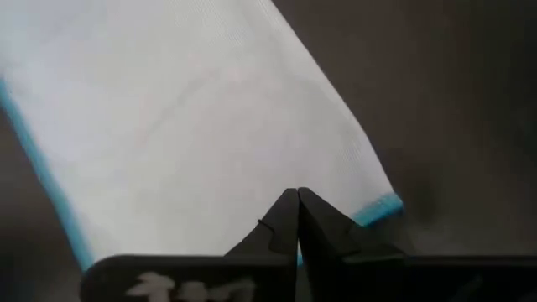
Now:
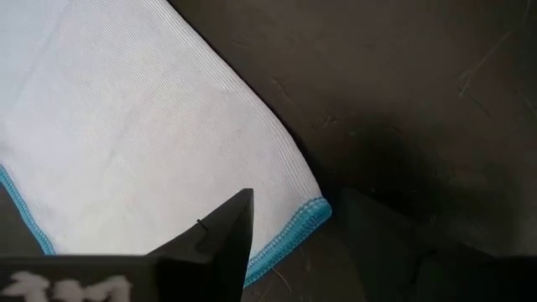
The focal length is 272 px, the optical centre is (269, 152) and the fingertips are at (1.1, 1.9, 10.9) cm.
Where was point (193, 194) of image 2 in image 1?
[252, 180]
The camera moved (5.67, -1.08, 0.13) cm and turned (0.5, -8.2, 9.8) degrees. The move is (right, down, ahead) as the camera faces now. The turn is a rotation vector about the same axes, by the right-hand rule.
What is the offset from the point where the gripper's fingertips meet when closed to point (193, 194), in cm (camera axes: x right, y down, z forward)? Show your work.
Same point in image 1: (252, 180)
Lens distortion: small
With the camera's turn undone = (252, 180) rotated by (-0.5, 8.2, -9.8) degrees = (296, 182)
Shift in x = 296 - 193 = 103 px
Pixels from centre = 296 - 269 = 27 px
Depth = (focal length × move right - pixels from centre × move ahead) / shift = (272 × 5.67 - 27 × 0.13) / 103 = (1542.24 - 3.51) / 103 = 1538.73 / 103 = 14.9 cm
Right of the camera = (x - centre x) × depth / focal length = (193 - 269) × 14.9 / 272 = -4.2 cm
Down from the camera = (y - centre y) × depth / focal length = (194 - 152) × 14.9 / 272 = 2.3 cm
From the fingertips = (right, down, depth) - fingertips = (-4.2, 2.3, 14.9) - (1.1, 1.9, 10.9) = (-5.3, 0.4, 4.0) cm
If I closed now, would that point be between the fingertips? no
